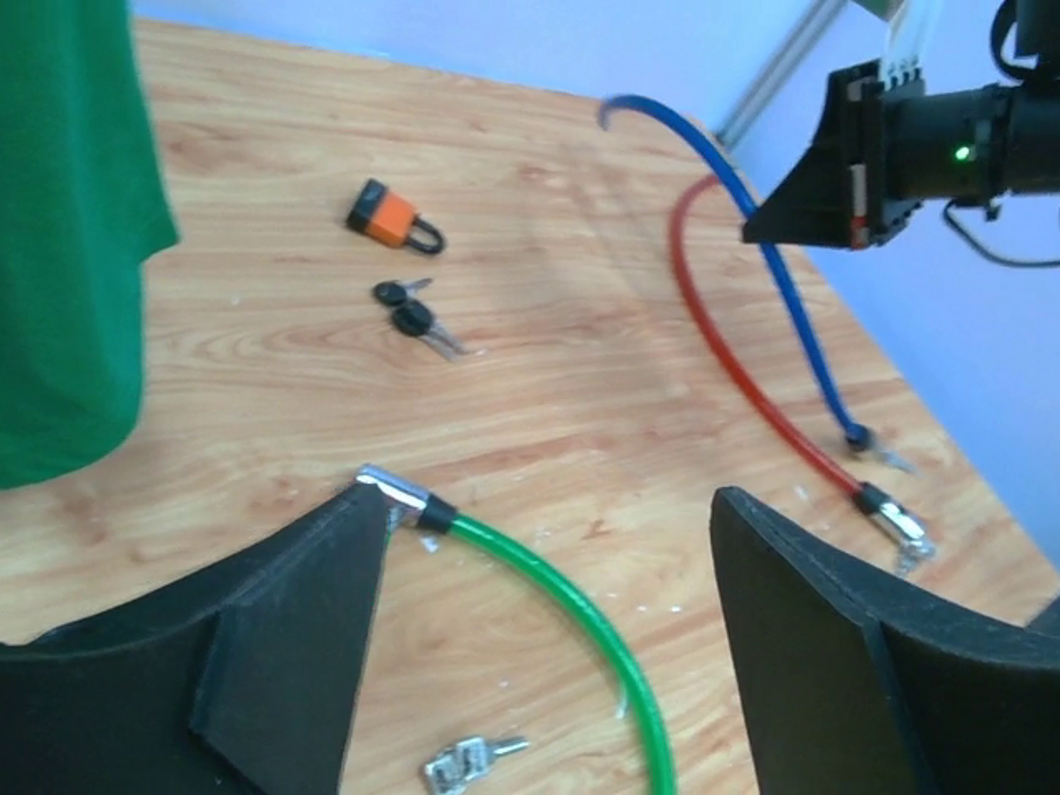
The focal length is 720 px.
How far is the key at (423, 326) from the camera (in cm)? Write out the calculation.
Physical size ≈ 5.2 cm
Opposite edges: (399, 307), (458, 354)
Size in the image = √((458 - 399)² + (354 - 307)²) = 75 px
Depth = focal length × physical size / size in the image = 720 × 5.2 / 75 = 49.9 cm
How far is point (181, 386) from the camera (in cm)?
38.8
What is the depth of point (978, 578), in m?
0.633
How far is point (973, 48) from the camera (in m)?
0.772
